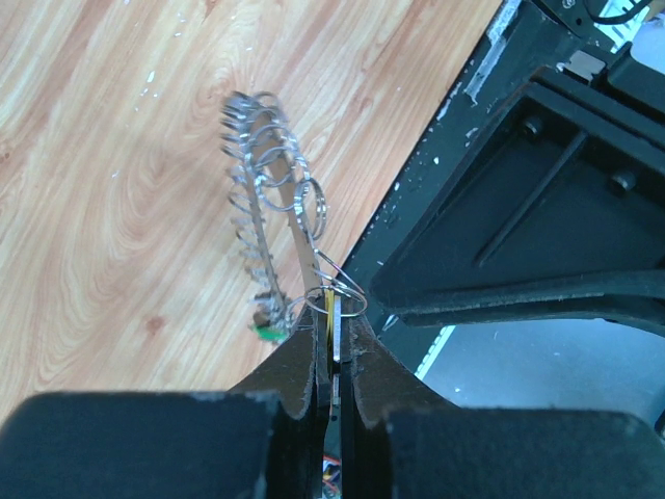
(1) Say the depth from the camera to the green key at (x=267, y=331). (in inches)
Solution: 15.8 in.
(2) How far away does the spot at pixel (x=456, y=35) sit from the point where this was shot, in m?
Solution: 0.394 m.
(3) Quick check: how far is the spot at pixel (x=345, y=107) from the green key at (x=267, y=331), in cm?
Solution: 20.6 cm.
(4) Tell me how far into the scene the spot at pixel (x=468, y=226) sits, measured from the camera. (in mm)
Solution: 143 mm.
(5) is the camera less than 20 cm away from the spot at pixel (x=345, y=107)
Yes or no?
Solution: No.
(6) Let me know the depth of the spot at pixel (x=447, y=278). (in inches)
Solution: 5.6 in.
